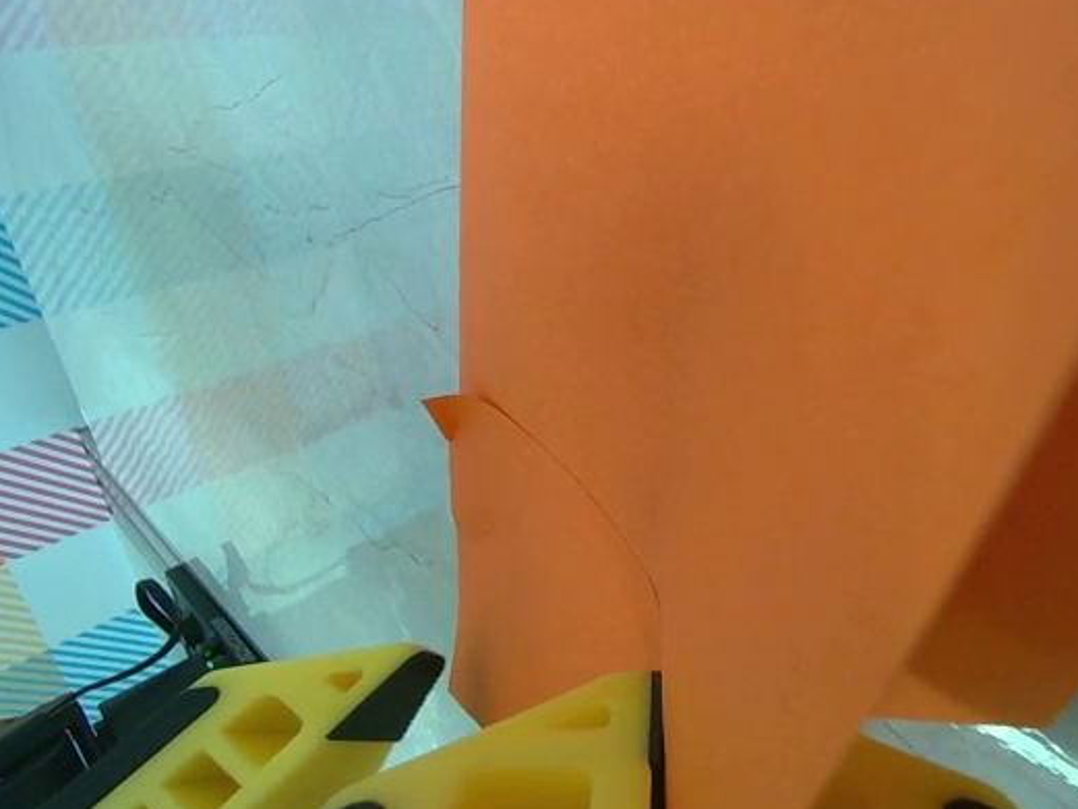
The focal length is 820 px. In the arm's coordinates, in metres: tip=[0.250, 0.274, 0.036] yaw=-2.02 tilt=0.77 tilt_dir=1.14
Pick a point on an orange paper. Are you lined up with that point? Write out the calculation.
Orange paper: at (731, 73)
Spot straight below the gripper: (800, 603)
Offset right in the picture ≈ -0.004 m
Offset up in the picture ≈ 0.067 m
Picture right, in the arm's axes = (cos(yaw), sin(yaw)) = (cos(-2.02), sin(-2.02)) = (-0.434, -0.901)
Picture up, in the arm's axes = (-sin(yaw), cos(yaw)) = (0.901, -0.434)
Move = offset right × picture right + offset up × picture up = -0.004 × (-0.434, -0.901) + 0.067 × (0.901, -0.434) = (0.062, -0.025) m
Target = tip + move = (0.250, 0.274) + (0.062, -0.025) = (0.312, 0.249) m
Distance to move = √(0.062² + (-0.025)²) = 0.067 m
Lined up (within 0.02 m)? 0.067 ≥ 0.02, so no
